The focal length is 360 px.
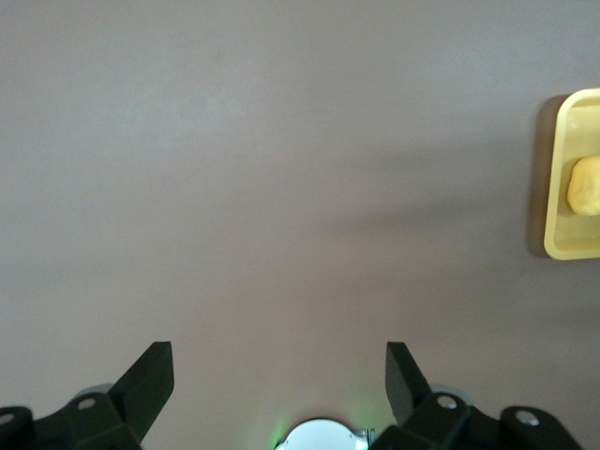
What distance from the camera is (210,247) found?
602 millimetres

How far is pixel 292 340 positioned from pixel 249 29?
50.3 cm

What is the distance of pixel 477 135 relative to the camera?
54.9 cm

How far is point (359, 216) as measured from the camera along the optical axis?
584 mm

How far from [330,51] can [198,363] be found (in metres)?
0.568

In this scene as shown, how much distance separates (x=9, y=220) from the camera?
59.6 cm

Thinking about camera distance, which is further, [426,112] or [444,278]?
[444,278]

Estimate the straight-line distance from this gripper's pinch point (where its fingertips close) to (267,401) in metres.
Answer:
0.578

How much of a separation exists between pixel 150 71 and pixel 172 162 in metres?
0.135

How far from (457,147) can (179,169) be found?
431mm

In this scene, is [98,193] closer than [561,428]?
No

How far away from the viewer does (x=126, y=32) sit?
520 millimetres

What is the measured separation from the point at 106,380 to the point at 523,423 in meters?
0.751

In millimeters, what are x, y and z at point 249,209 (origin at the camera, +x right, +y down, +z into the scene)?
(-85, -31, 584)

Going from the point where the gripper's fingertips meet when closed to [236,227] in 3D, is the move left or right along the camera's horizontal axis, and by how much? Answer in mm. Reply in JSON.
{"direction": "left", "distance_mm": 97}

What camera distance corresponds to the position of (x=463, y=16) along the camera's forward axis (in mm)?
509

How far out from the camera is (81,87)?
1.772ft

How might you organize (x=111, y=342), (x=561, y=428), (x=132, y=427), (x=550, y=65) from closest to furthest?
1. (x=561, y=428)
2. (x=132, y=427)
3. (x=550, y=65)
4. (x=111, y=342)

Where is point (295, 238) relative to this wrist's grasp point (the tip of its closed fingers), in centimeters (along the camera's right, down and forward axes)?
(-0.1, -4.7, 43.1)

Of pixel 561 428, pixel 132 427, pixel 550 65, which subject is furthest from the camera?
pixel 550 65

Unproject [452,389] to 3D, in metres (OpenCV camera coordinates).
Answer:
(0.274, 0.295, 0.663)

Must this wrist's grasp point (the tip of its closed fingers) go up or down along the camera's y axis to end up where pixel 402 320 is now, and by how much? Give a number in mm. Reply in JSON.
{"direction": "down", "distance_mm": 96}

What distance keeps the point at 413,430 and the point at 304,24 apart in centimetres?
54.7

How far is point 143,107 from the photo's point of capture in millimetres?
546

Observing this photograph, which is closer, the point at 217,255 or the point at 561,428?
the point at 561,428

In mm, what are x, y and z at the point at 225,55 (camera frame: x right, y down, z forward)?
(-113, -253, 527)

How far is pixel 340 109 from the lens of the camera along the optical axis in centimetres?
54.3
